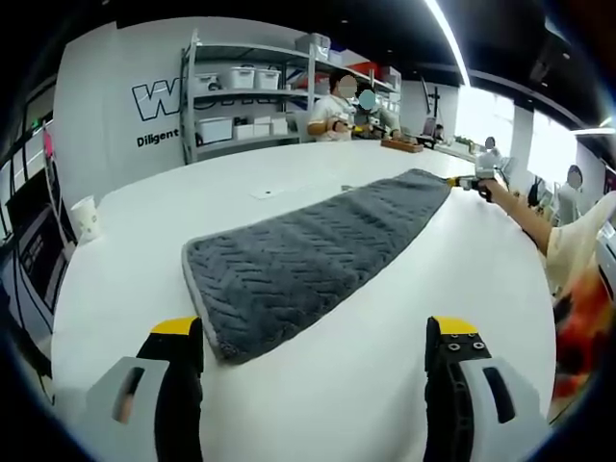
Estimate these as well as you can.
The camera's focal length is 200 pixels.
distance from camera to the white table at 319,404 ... 10.2 cm
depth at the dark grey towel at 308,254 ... 22.6 cm
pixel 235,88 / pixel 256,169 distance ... 161.4 cm
